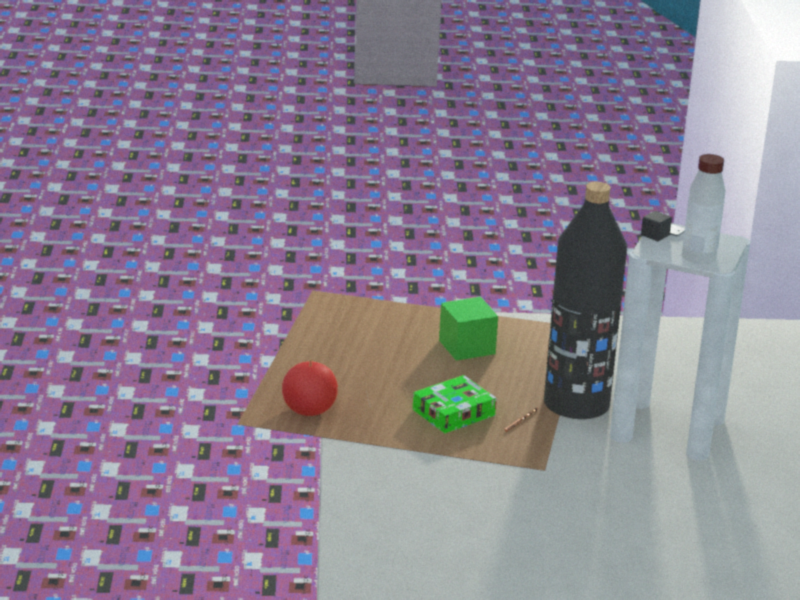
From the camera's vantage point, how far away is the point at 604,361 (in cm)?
236.7

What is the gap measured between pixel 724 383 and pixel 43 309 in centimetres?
247.5

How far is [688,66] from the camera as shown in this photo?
6.170m

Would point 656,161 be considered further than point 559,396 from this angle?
Yes

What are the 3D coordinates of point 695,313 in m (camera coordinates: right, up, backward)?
(0.653, -0.030, -4.089)

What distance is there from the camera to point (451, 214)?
199.38 inches

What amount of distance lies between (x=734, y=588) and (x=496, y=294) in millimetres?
2593

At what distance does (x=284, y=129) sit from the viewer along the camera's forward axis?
5.547 m

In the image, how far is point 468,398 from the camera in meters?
2.379

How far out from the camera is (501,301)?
15.168 feet

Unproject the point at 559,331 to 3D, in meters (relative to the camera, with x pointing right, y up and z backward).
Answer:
(0.203, -0.040, -2.357)

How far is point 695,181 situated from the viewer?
219.4 cm

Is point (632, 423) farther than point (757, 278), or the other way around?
point (757, 278)

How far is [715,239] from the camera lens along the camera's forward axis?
221.7 centimetres

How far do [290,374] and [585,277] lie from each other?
394 mm

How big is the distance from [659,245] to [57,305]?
2521mm

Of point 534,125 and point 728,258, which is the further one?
point 534,125

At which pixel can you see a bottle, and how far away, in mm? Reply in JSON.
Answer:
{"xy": [704, 211], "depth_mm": 2195}
